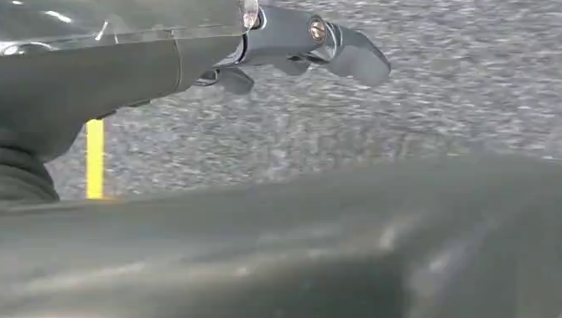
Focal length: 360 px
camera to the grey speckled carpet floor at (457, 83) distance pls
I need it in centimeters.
It's about 43.6 centimeters away.

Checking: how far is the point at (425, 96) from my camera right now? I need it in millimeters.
About 453 millimeters from the camera.

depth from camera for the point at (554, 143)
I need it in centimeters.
Roughly 39.9 centimeters from the viewpoint.

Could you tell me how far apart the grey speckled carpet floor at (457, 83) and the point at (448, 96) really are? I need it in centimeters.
It's about 1.9 centimeters.

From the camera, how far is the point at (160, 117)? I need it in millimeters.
629 millimeters, roughly.

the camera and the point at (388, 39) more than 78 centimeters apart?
No

